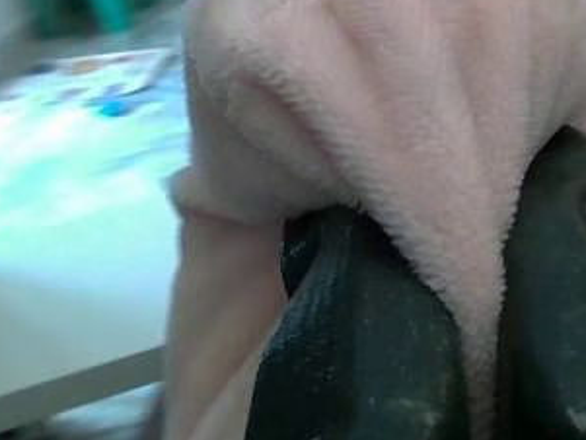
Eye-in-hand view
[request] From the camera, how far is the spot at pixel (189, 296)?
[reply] The depth is 13 cm.
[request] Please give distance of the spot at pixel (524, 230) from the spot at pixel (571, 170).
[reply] Estimated: 1 cm.
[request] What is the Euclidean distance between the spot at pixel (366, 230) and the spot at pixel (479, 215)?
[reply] Somewhere around 1 cm.
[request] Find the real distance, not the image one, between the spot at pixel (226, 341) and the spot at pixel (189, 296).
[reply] roughly 1 cm
